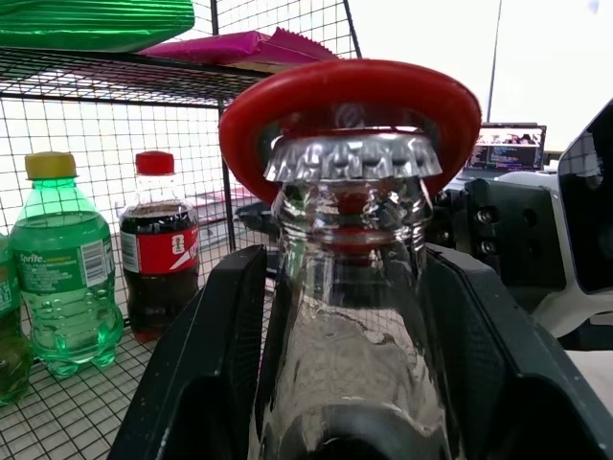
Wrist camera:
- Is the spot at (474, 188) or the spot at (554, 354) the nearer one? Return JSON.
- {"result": "spot at (554, 354)"}
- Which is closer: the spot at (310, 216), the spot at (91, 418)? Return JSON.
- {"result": "spot at (310, 216)"}
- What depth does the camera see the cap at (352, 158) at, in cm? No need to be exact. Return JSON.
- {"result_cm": 7}
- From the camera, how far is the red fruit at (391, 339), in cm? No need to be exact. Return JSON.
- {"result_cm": null}
